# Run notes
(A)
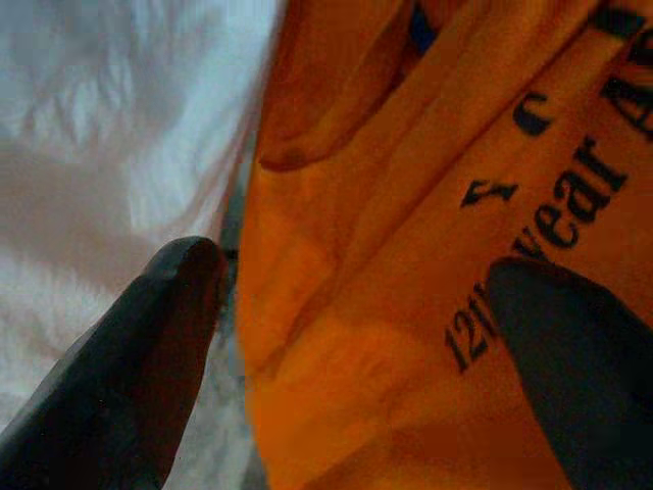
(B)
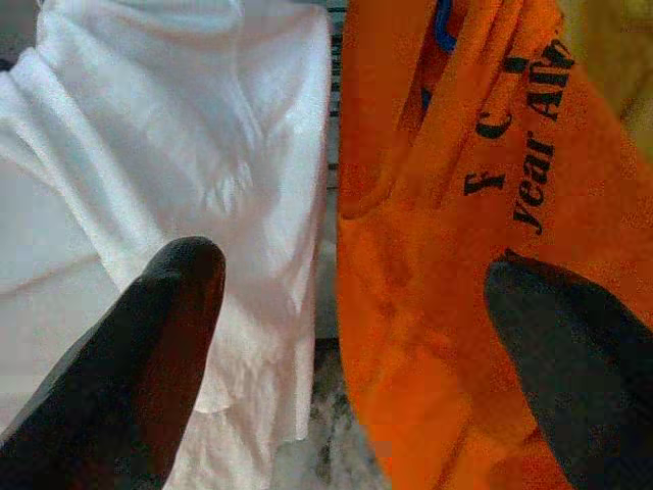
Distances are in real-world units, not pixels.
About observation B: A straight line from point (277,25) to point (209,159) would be 10 centimetres long.
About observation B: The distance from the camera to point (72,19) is 20 centimetres.
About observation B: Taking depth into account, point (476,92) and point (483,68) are 1 centimetre apart.
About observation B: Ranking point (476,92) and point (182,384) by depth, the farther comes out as point (476,92).
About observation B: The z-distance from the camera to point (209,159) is 26 centimetres.
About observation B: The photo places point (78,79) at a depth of 20 centimetres.
